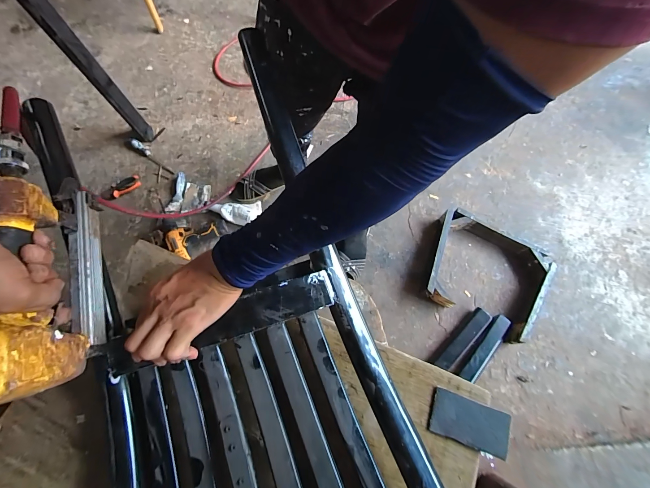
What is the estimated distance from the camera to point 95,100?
126.4cm

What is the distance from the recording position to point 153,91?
129.0 centimetres

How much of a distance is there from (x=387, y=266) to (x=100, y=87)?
116.0 centimetres

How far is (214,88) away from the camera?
1310mm

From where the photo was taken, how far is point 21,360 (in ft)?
0.741

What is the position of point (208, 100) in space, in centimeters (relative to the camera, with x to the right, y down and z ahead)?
(-52.3, -64.6, 128.6)

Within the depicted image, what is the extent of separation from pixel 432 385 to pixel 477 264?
2.479 ft

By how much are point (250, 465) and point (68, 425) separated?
26.7cm

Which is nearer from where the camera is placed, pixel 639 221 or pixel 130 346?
pixel 130 346

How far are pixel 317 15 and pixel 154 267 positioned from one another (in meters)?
0.456

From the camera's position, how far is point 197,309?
1.065 feet

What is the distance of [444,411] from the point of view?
0.396m

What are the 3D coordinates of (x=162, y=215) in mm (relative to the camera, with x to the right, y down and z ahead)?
(-599, -106, 1051)

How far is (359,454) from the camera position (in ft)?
1.098

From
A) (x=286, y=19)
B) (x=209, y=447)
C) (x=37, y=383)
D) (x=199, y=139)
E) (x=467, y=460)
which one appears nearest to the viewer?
(x=37, y=383)

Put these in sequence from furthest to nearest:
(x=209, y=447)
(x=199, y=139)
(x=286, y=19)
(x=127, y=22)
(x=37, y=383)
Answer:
(x=127, y=22)
(x=199, y=139)
(x=286, y=19)
(x=209, y=447)
(x=37, y=383)

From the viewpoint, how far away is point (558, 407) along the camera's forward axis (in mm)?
869

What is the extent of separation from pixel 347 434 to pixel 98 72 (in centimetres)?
131.7

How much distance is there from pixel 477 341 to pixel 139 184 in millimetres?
1327

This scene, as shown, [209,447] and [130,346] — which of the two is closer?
[130,346]

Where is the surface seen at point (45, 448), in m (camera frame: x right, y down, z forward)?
(-0.362, 0.266, 0.371)

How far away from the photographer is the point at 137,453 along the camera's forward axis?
0.351 metres

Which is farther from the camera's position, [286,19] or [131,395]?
[286,19]
